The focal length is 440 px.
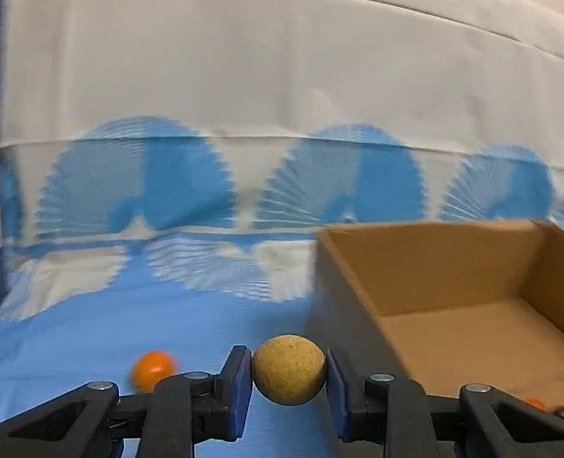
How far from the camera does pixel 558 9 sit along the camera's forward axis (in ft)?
2.67

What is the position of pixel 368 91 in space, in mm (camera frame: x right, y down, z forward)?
(127, -204, 623)

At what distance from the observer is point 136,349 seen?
41.3 centimetres

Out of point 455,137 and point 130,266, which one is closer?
point 130,266

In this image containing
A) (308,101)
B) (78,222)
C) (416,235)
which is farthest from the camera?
(308,101)

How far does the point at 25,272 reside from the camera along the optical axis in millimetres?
532

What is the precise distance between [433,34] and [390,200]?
282 mm

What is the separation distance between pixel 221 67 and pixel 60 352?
404 mm

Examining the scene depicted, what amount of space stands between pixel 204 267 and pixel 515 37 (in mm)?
666

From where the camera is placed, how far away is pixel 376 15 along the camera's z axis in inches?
23.61

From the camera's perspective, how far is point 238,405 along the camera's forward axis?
0.11 m

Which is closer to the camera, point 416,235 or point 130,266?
point 416,235

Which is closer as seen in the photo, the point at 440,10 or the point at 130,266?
the point at 130,266

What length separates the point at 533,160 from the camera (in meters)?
0.72

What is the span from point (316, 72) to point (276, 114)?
3.36 inches

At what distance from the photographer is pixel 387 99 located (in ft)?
2.08

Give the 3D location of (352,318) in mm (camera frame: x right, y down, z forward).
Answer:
(49, 62, 301)

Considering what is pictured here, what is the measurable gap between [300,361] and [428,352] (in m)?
0.30

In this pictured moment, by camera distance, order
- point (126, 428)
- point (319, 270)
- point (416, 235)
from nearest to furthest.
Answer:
point (126, 428) → point (319, 270) → point (416, 235)

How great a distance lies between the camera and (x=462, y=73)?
65.7 cm

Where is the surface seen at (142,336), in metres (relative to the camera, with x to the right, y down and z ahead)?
(-0.145, 0.110, 0.432)

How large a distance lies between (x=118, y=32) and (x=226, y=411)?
554 mm

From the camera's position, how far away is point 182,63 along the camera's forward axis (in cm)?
54.8
